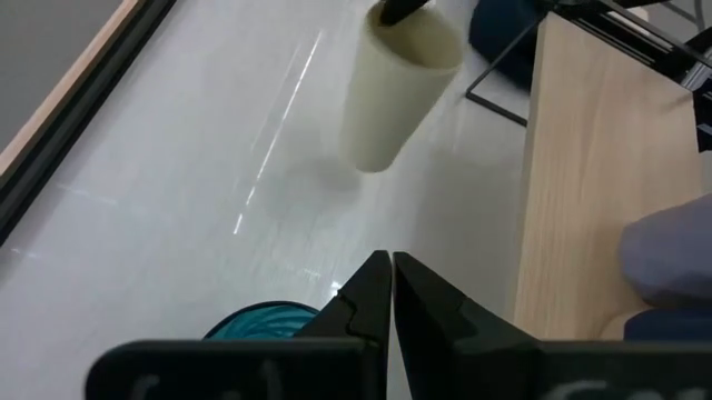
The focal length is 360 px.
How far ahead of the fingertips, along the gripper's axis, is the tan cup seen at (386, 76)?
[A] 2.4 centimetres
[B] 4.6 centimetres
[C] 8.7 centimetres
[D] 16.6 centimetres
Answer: [D] 16.6 centimetres
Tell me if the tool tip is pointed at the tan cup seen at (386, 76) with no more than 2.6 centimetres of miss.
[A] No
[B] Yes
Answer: [A] No
